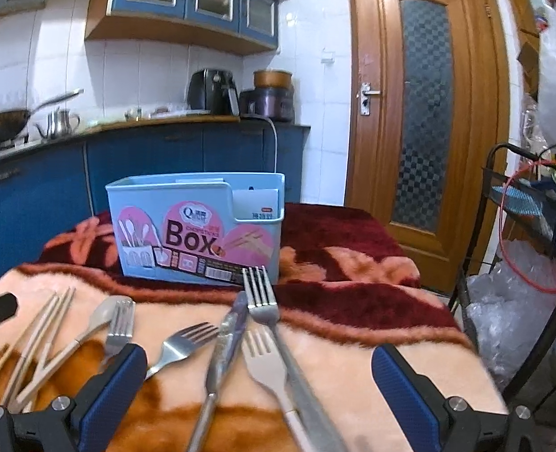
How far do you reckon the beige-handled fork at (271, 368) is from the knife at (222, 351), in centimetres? A string stretched from the beige-handled fork at (271, 368) to the knife at (222, 351) would measure 3.9 centimetres.
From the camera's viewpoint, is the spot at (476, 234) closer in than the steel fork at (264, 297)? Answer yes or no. no
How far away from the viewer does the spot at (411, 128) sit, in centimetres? From the lens, the spot at (411, 128) is about 119.2 centimetres away.
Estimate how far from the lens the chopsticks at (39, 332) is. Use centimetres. The distance from the camera to the chopsticks at (39, 332) is 16.7 centimetres.
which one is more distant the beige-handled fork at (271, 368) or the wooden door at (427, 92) Checking the beige-handled fork at (271, 368) against the wooden door at (427, 92), the farther from the camera turns out to be the wooden door.
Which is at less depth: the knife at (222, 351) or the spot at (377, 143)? The knife at (222, 351) and the spot at (377, 143) differ in depth, and the closer of them is the knife at (222, 351).
